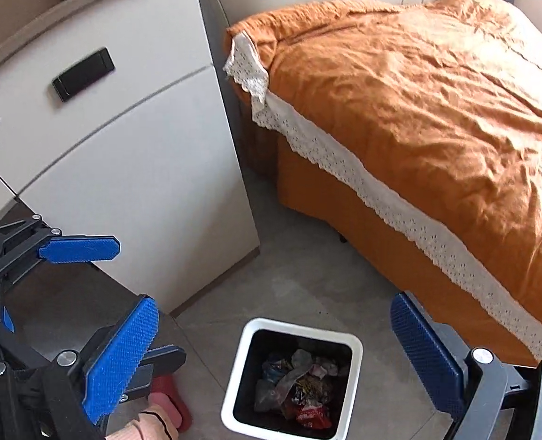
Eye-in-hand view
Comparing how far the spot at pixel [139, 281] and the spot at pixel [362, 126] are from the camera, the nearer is the spot at pixel [362, 126].
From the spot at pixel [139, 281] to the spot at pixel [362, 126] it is 52 cm.
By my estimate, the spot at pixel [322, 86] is 48 cm from the camera.
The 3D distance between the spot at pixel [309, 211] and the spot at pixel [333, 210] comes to 8 cm.
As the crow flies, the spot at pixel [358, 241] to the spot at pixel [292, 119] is 33 cm.
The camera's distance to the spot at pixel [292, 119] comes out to 53 cm.
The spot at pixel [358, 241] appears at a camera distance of 68 cm.
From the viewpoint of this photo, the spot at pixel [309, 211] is 76 cm away.
